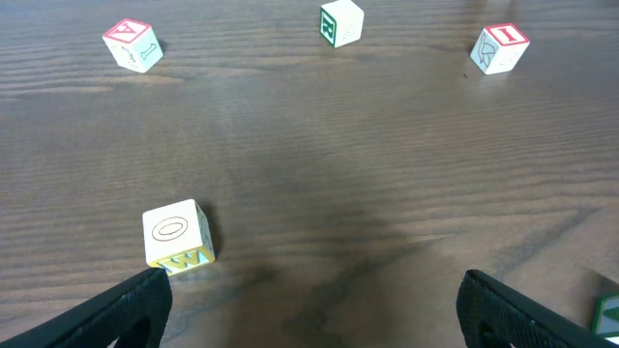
The arm's lateral step to align the jaws with the red-and-white block at (501, 43) is 162mm right.
From the lens, the red-and-white block at (501, 43) is about 266mm away.
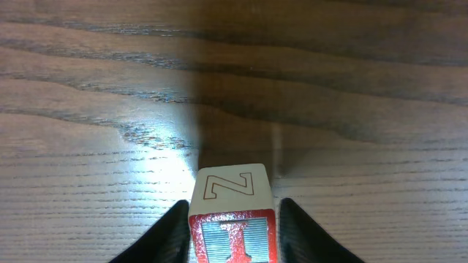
From the lens, the red-and-white block at (231, 212) is about 79mm away.
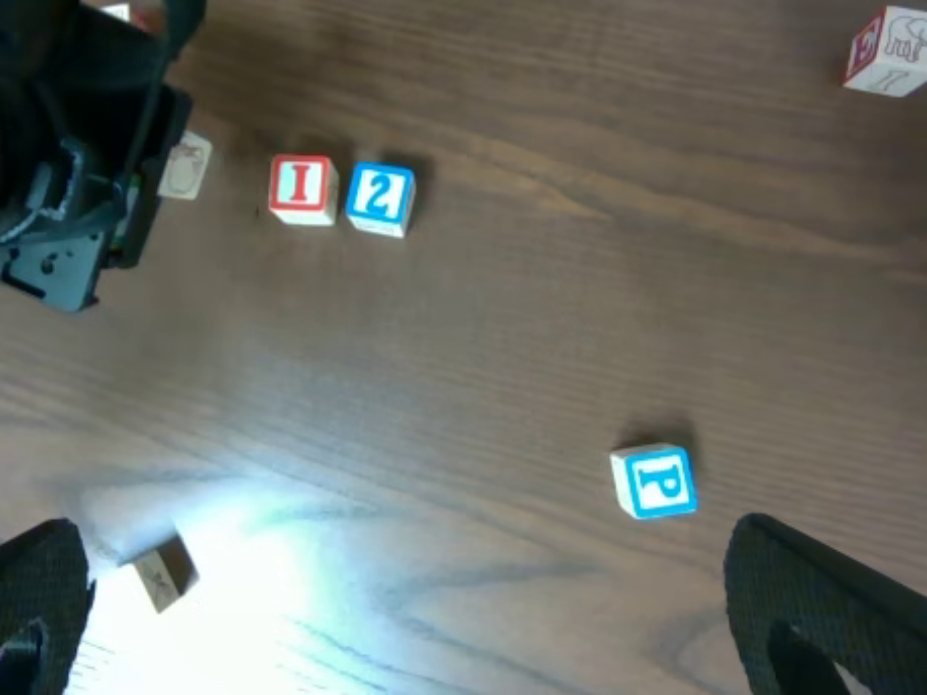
From the lens, the red-and-white block at (301, 196) is about 340mm away.
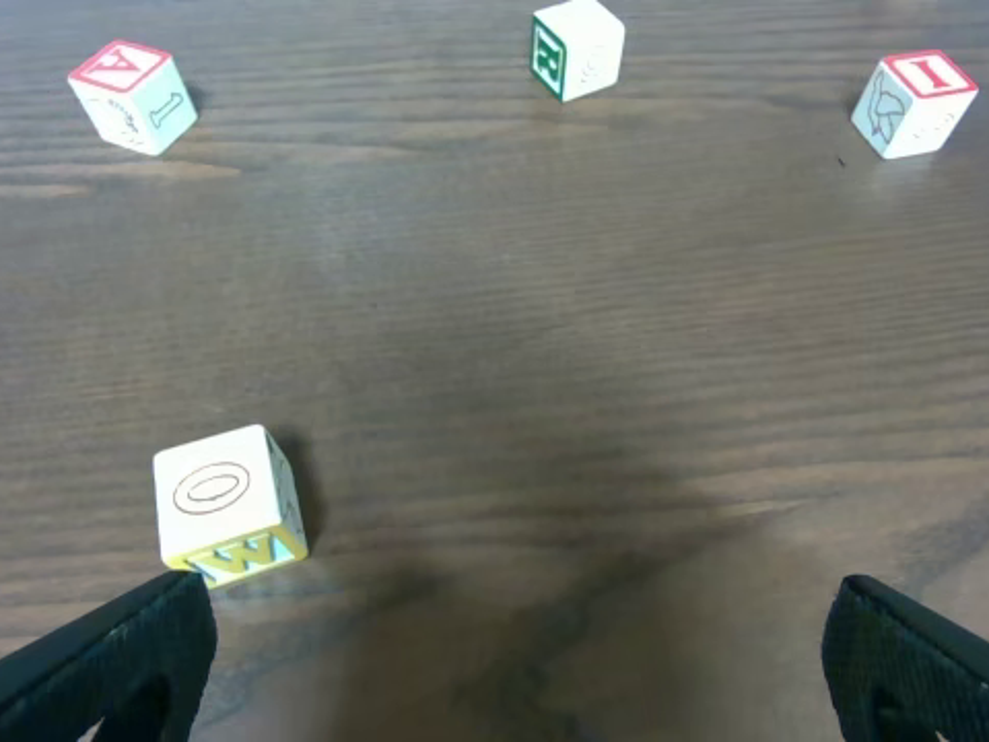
From the lens, the red-and-white block at (126, 83) is about 261mm away.
